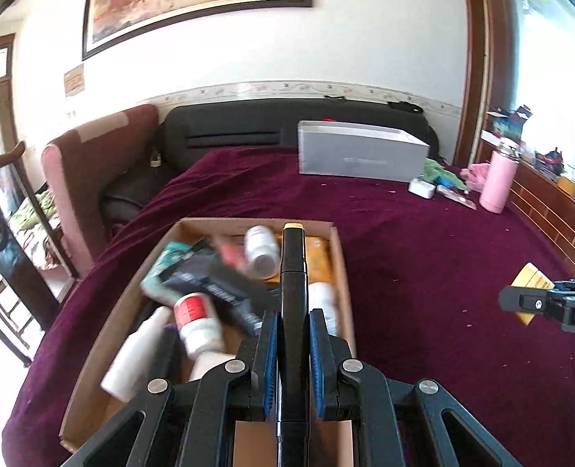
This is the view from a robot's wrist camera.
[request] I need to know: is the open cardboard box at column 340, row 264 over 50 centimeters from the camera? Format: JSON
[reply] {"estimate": false}
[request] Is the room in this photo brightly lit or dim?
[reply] It is brightly lit, with strong light at the right edge.
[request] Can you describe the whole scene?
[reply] A table with a dark purple cover holds an open box full of mixed items, with a long pale box, a pink bottle and some small things further back. Behind it are a black padded seat back and a white wall with part of a framed picture. Black gripper parts reach in from the bottom and the right edge.
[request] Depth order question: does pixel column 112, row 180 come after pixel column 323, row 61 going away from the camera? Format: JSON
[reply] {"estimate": false}
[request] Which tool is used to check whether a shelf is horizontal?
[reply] A spirit level
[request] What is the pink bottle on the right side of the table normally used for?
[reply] A bottle like that is normally used for holding liquid.
